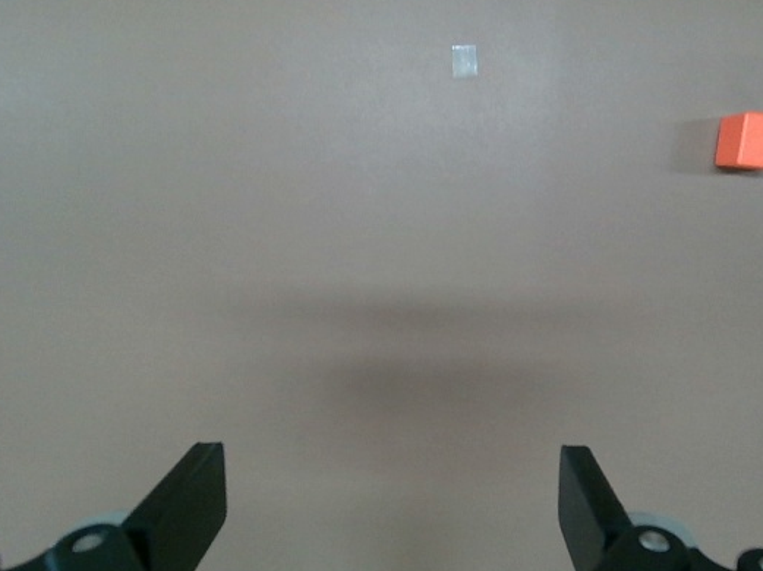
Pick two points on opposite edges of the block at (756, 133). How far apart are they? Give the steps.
Actual span: about 5.1 cm
Endpoints: (753, 169), (758, 113)
Span in pixels = sqrt((758 - 753)^2 + (169 - 113)^2) = 56 px
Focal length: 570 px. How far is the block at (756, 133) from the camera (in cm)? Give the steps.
Distance from the camera = focal length * actual span / span in pixels = 570 * 5.1 / 56 = 51.9 cm
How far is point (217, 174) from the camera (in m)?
0.587
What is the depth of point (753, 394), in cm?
60.3
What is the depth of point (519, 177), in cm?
58.0
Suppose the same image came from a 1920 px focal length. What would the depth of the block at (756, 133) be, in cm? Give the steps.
Distance from the camera = focal length * actual span / span in pixels = 1920 * 5.1 / 56 = 174.9 cm
